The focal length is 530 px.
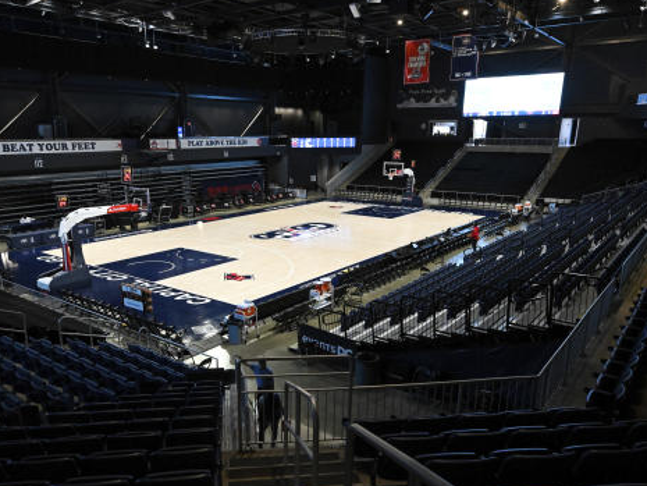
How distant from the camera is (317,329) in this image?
1357 centimetres

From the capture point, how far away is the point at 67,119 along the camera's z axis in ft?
107

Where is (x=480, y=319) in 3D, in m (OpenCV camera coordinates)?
(3.30, 1.68, 11.71)

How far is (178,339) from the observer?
14.7m

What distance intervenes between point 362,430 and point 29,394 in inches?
282

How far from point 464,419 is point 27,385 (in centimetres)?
686

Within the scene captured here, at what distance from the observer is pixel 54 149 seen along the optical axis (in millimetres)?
28727

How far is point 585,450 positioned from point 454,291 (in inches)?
402

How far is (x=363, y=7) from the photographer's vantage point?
66.0 feet

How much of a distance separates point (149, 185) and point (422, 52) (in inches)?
762

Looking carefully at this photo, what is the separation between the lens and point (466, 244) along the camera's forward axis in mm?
26497

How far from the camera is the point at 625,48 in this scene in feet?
128

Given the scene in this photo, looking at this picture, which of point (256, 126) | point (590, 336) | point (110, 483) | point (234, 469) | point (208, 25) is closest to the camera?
point (110, 483)

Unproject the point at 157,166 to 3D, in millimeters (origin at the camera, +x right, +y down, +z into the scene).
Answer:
(-11396, -5121, 35724)

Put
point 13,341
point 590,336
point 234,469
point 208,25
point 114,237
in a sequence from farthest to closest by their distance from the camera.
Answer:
point 208,25 → point 114,237 → point 13,341 → point 590,336 → point 234,469

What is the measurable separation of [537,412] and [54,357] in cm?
901

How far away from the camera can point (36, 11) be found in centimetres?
2907

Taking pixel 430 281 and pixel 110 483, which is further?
pixel 430 281

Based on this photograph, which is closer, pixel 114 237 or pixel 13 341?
pixel 13 341

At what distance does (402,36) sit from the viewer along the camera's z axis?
39.7 metres

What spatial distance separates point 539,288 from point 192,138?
98.5ft

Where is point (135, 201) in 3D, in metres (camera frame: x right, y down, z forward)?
(-12.19, -2.62, 33.48)

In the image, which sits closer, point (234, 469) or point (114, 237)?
point (234, 469)
